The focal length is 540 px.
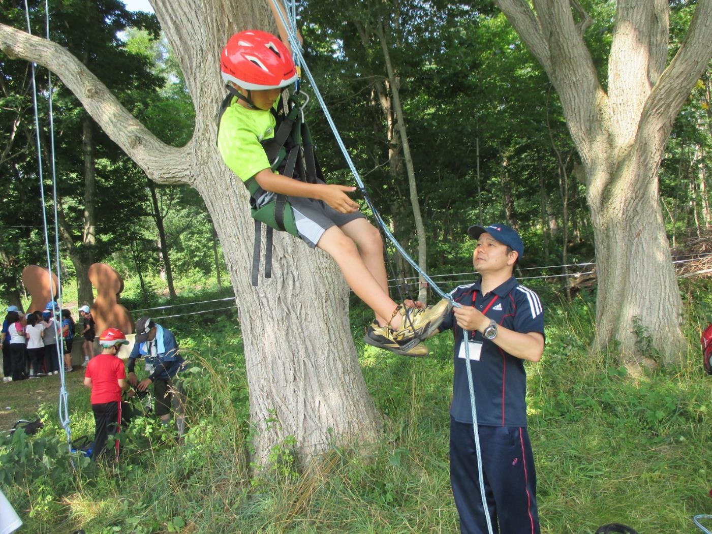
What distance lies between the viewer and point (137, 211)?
16.8 meters

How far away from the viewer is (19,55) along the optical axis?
4715mm

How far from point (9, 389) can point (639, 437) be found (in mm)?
10005

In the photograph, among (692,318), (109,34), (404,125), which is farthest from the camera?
(109,34)

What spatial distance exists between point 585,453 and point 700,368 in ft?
6.66

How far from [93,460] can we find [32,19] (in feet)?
38.1

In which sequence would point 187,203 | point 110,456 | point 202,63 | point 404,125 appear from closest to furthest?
1. point 202,63
2. point 110,456
3. point 404,125
4. point 187,203

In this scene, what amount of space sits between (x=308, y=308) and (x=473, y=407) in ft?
6.26

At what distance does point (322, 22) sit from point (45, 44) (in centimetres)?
813

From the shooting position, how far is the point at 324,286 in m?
3.90

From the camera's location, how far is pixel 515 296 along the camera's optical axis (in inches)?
95.5

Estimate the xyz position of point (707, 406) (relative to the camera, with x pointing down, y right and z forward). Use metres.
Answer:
(1.20, 3.00, 4.58)

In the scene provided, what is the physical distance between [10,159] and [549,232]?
15.5 meters

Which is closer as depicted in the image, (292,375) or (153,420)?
(292,375)

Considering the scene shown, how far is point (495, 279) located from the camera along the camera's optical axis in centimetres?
252

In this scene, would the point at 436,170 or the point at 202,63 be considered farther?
the point at 436,170

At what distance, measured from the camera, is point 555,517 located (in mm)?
3508

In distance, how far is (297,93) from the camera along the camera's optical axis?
296 centimetres

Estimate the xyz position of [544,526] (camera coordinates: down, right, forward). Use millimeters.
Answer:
(1645, 1191, 3395)

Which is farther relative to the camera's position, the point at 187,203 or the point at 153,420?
the point at 187,203

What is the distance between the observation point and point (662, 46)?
583 centimetres

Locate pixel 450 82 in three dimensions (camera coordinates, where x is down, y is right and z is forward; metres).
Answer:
(-4.43, 2.26, 12.86)

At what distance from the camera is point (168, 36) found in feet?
12.7
